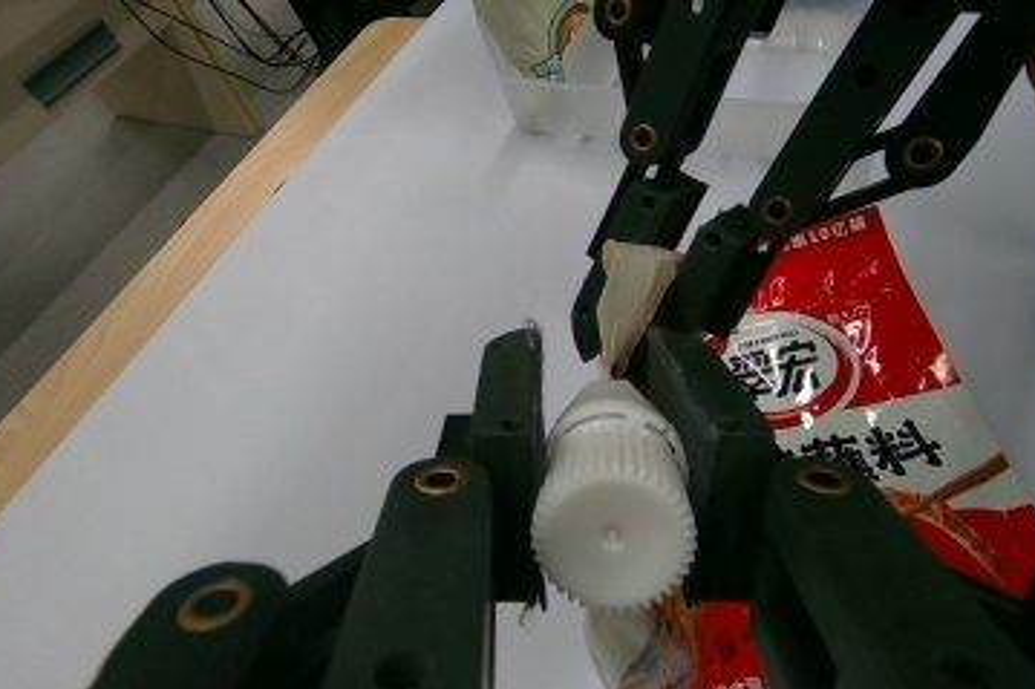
**Can you estimate how wide the white cap actually is in cm?**
1.8 cm

